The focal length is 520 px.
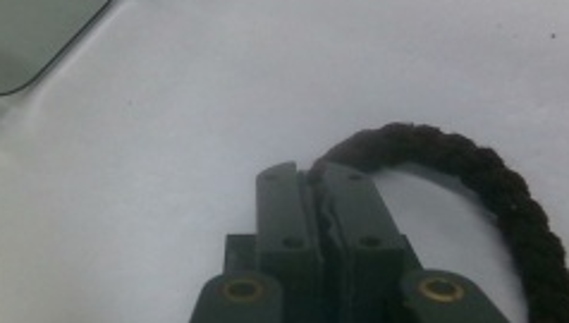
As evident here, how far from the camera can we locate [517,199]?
0.360 feet

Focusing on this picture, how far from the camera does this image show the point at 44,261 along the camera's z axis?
0.115 m

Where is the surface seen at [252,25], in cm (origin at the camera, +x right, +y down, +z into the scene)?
(-0.9, -3.8, 14.5)

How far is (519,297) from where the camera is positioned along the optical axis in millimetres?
103

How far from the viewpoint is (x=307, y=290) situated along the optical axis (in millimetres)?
75

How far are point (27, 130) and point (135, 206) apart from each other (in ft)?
0.129

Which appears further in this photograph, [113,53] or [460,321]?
[113,53]

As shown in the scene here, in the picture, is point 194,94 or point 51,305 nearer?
point 51,305

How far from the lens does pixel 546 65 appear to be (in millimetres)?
131

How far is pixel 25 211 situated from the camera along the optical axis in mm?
121

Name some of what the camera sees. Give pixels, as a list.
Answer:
- dark brown hair tie [510,216]

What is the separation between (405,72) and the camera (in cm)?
13.3

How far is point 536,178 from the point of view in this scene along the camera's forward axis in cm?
11.7

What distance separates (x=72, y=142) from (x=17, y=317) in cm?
4.4

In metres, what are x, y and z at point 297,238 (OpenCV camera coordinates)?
(0.002, 0.011, 0.077)

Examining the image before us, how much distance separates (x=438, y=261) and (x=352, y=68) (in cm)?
5.4

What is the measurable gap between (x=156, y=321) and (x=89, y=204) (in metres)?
0.034

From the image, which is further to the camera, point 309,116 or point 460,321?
point 309,116
